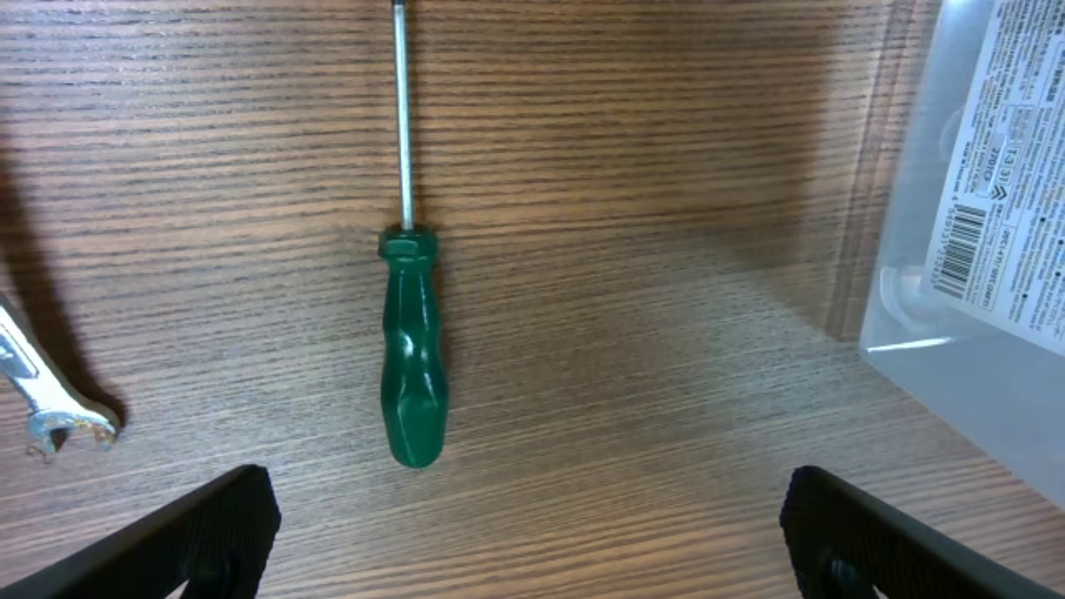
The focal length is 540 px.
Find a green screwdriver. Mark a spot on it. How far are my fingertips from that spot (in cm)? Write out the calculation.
Where the fingertips would meet: pixel (528, 492), depth ~ 9.5 cm
Green screwdriver: pixel (411, 376), depth ~ 14.8 cm
Forward = object depth - fingertip depth = 14.8 - 9.5 = 5.3 cm
Right of the fingertips ~ -3.2 cm
Down from the fingertips ~ -1.3 cm
Distance = sqrt(forward**2 + right**2 + down**2) = sqrt(5.3**2 + (-3.2)**2 + (-1.3)**2) = 6.3 cm
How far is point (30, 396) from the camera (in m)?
0.137
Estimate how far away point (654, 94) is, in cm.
14.9
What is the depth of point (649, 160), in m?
0.156
